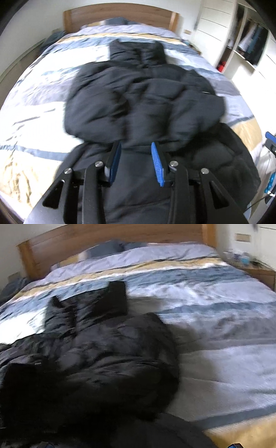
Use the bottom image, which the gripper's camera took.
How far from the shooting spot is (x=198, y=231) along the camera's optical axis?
1634 millimetres

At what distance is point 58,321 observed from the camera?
1.939 ft

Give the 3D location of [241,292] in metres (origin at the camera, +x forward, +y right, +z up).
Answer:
(0.731, 0.408, 0.197)

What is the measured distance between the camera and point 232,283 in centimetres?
85.5

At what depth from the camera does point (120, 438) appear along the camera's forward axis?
9.37 inches

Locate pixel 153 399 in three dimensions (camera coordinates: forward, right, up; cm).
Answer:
(29.5, 2.4, -9.7)

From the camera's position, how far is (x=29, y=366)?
25.2 cm

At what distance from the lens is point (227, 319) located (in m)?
0.54

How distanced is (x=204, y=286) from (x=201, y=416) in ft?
2.23

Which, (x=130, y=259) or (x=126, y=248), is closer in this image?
(x=130, y=259)

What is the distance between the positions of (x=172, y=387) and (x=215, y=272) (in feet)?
3.06

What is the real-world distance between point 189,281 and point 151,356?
0.69 meters

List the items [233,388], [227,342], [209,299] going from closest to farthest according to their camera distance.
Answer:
[233,388] → [227,342] → [209,299]

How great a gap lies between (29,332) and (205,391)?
0.68 metres

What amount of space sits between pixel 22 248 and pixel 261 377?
6.907 feet

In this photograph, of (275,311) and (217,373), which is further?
(275,311)

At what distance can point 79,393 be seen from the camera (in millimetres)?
258

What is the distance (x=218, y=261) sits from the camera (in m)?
1.25

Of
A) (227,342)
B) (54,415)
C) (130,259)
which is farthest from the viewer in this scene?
(130,259)

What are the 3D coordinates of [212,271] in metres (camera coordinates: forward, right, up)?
(1.053, 0.408, 0.385)

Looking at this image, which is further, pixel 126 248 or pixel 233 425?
pixel 126 248

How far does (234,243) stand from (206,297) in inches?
58.61

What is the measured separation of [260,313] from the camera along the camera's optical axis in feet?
1.81
